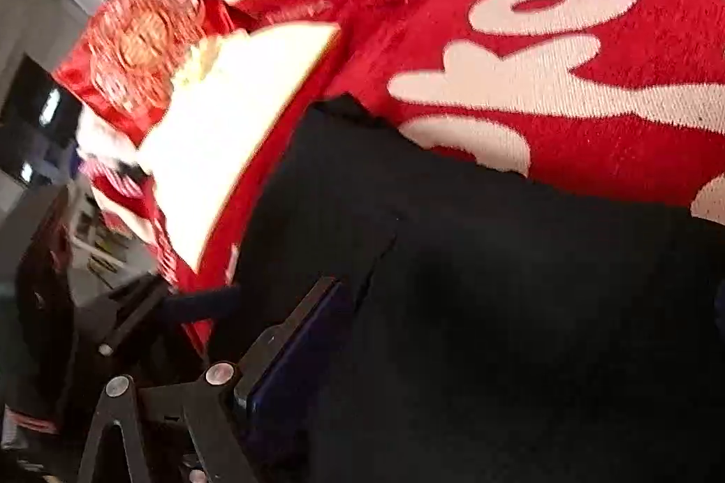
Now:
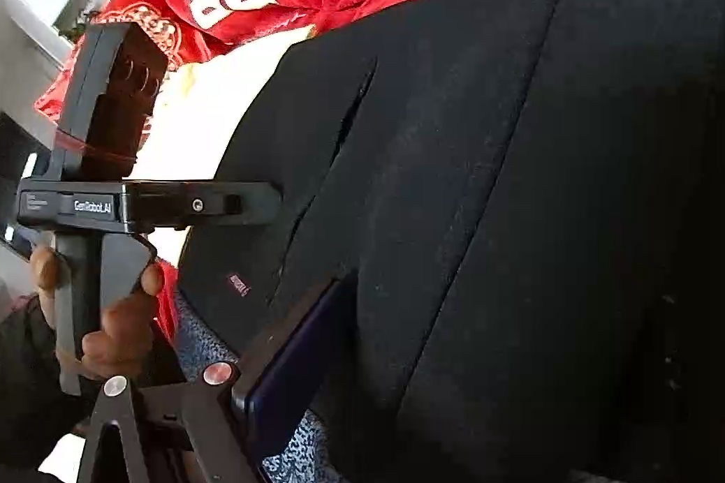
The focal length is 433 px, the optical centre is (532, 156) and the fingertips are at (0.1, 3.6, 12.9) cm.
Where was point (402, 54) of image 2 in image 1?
[426, 221]
